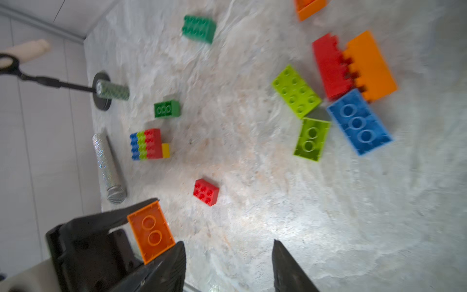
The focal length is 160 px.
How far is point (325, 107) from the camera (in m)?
0.21
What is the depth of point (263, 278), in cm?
28.8
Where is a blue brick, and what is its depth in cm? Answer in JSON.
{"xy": [358, 121], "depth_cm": 18.4}
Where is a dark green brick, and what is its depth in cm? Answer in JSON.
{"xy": [199, 28], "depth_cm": 29.8}
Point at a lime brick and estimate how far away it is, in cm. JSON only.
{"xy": [295, 91], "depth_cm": 21.5}
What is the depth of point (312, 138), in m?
0.21
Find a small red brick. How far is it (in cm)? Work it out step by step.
Position in the image: (205, 192)
Edge pixels: (194, 185), (217, 198)
Apparent span = √((217 − 194)² + (198 − 185)²) = 26 px
Physical span ≈ 5.4 cm
Depth = focal length × physical span / apparent span = 160 × 5.4 / 26 = 33.2 cm
